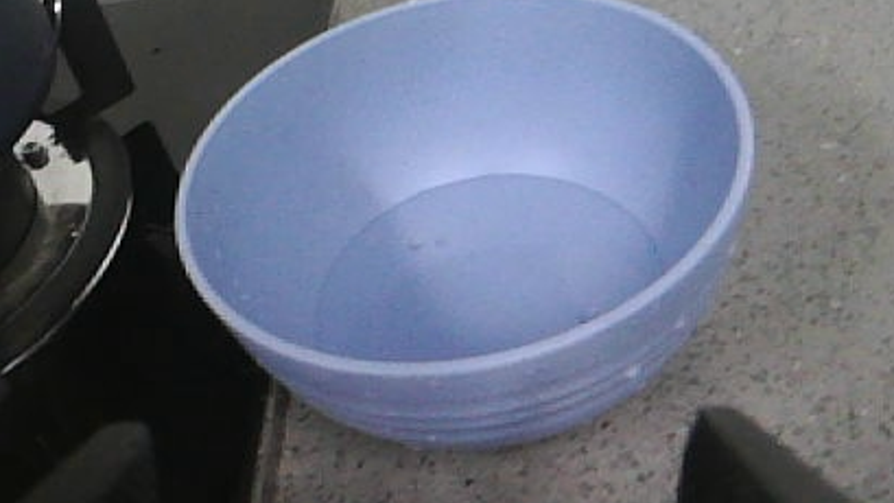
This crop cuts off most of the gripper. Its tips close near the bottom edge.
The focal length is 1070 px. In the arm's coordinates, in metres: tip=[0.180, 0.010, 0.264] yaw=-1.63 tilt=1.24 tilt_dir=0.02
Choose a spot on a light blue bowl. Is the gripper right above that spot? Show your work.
Light blue bowl: pixel (457, 217)
Spot straight below the gripper: below the picture
Gap right in the picture ≈ -0.015 m
Gap up in the picture ≈ 0.190 m
Picture right, in the arm's axes = (cos(yaw), sin(yaw)) = (cos(-1.63), sin(-1.63)) = (-0.059, -0.998)
Picture up, in the arm's axes = (-sin(yaw), cos(yaw)) = (0.998, -0.059)
Move = gap right × picture right + gap up × picture up = -0.015 × (-0.059, -0.998) + 0.190 × (0.998, -0.059) = (0.191, 0.004) m
Goal = tip + move = (0.180, 0.010) + (0.191, 0.004) = (0.371, 0.014) m
Distance to move = √(0.191² + 0.004²) = 0.191 m
Lined up (within 0.02 m)? 0.191 ≥ 0.02, so no
